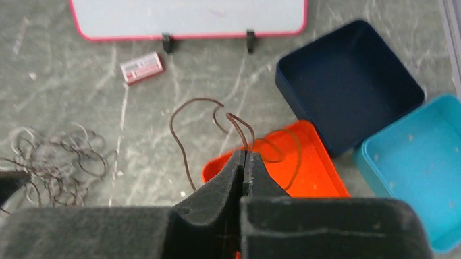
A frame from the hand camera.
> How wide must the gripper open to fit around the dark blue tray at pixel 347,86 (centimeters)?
19.3
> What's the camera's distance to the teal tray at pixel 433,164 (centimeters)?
48.5
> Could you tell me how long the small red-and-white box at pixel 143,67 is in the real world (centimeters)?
7.1
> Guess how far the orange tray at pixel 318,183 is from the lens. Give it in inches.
18.7
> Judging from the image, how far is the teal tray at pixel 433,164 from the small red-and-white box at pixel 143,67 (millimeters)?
528
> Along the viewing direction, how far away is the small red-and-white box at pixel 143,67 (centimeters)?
52.3
